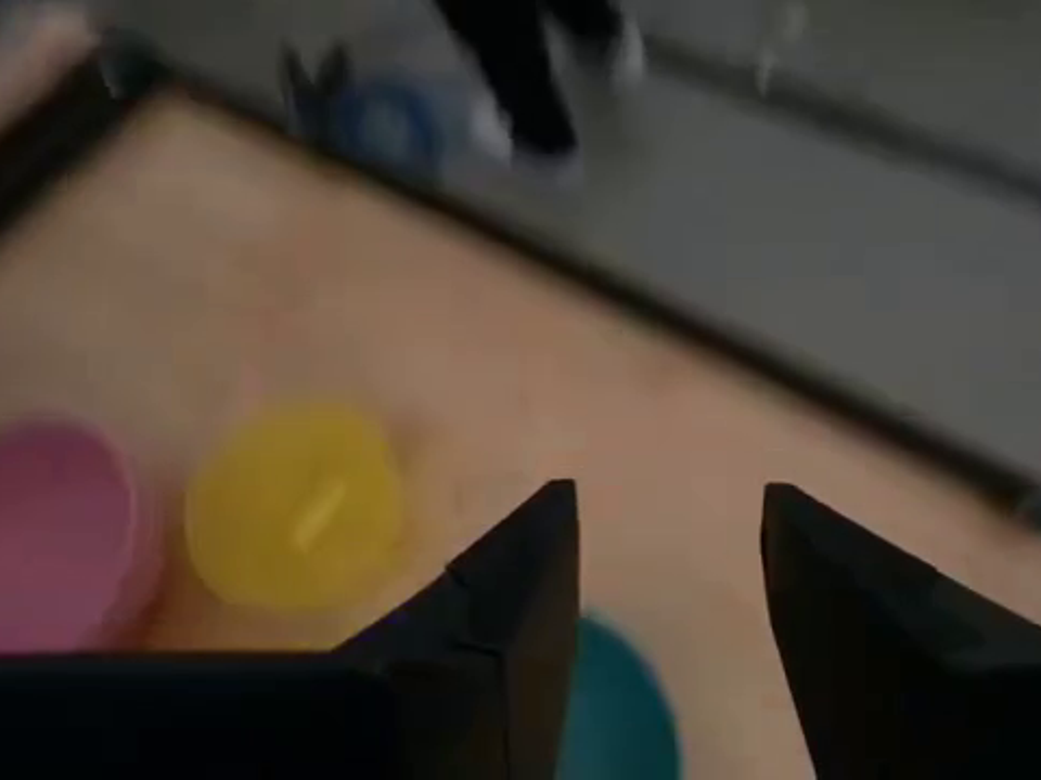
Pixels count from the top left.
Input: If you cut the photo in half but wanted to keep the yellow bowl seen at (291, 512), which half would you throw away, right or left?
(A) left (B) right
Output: B
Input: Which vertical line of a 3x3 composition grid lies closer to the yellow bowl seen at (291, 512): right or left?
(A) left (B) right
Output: A
